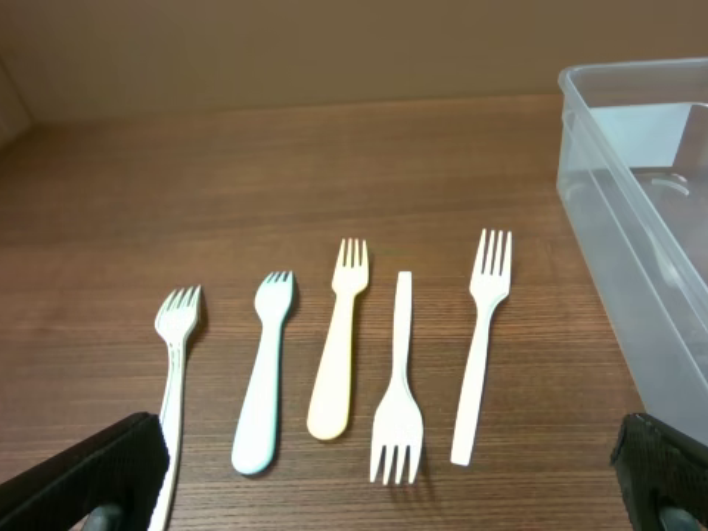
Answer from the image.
the spot at (353, 354) further than 40cm from cam
Yes or no? No
What's the depth of the spot at (648, 376) in this frame? (Unit: cm) Leave out the unit. 24.3
Compared with the spot at (368, 486), is the spot at (162, 137) closer to the camera? Yes or no? No
I need to know which is nearer the camera, the spot at (571, 394) or the spot at (350, 191). spot at (571, 394)
How far does the camera sit from the spot at (444, 201)? (Unit: cm) Leave out the unit. 41.9
